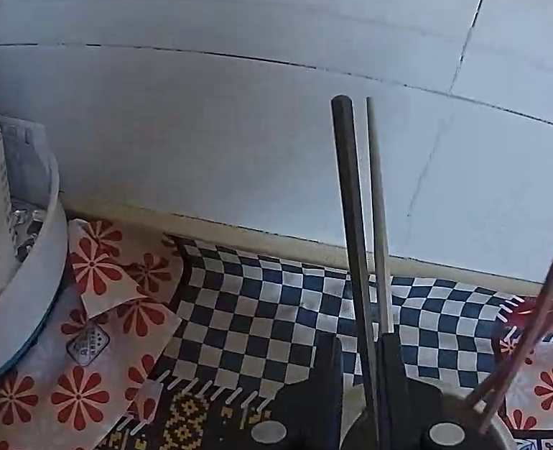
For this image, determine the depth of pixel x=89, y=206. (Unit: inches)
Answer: 12.5
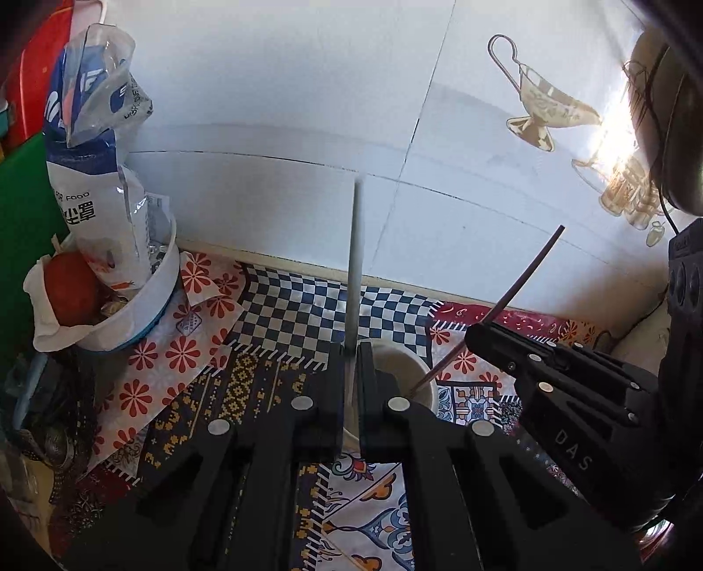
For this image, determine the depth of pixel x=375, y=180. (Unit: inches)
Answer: 9.0
